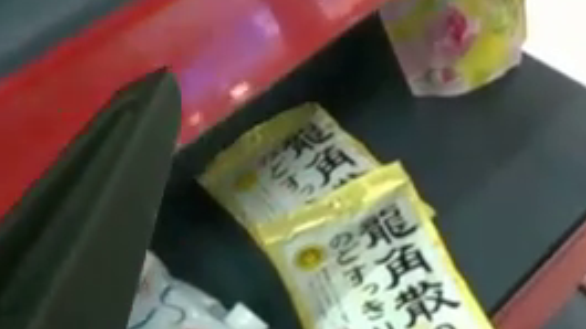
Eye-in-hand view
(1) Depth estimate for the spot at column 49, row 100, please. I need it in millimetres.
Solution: 199mm
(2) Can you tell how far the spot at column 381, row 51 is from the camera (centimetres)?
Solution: 72.0cm
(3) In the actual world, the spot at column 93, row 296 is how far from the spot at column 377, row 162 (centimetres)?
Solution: 56.1cm
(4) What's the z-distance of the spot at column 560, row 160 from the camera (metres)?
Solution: 0.625m
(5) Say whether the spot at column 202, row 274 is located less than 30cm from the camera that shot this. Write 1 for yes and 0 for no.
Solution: 0
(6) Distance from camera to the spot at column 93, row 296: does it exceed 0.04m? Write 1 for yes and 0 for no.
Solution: 1
